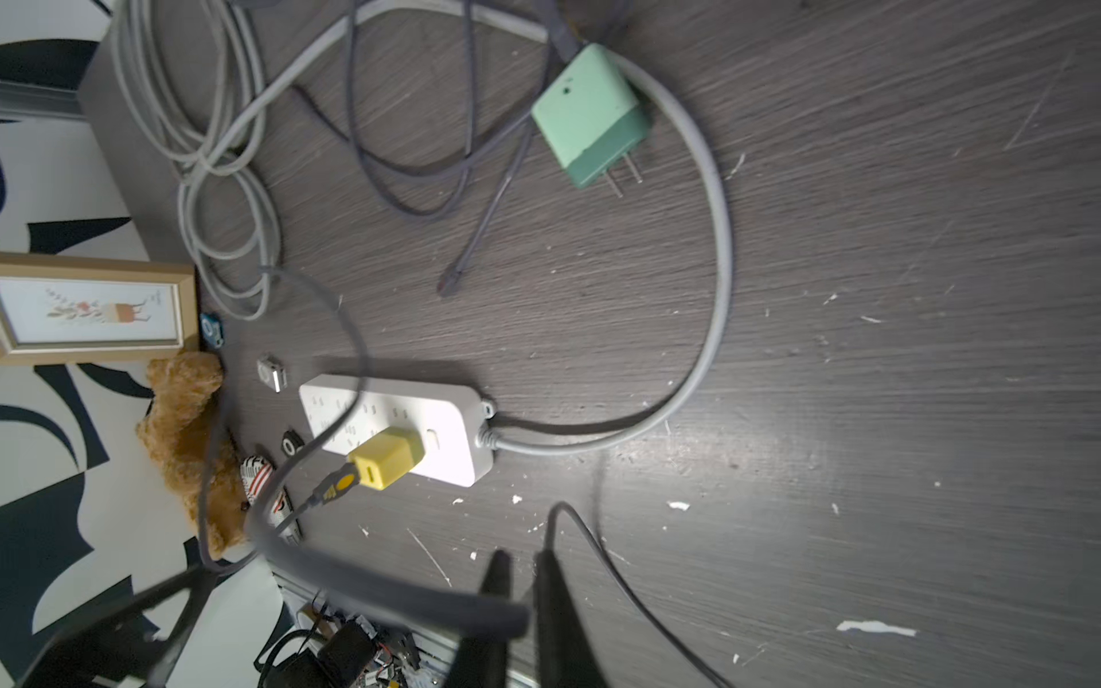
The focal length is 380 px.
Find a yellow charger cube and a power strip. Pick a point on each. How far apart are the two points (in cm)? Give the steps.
Yellow charger cube: at (391, 452), depth ~ 29.9 cm
Power strip: at (445, 411), depth ~ 29.8 cm
Gap in the image plane ~ 5.1 cm
Depth gap = 29.9 - 29.8 = 0.1 cm
Distance = sqrt(gap in the image plane**2 + depth gap**2) = sqrt(5.1**2 + 0.1**2) = 5.1 cm
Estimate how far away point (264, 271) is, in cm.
38.9
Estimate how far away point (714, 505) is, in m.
0.243
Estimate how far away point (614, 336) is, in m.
0.242
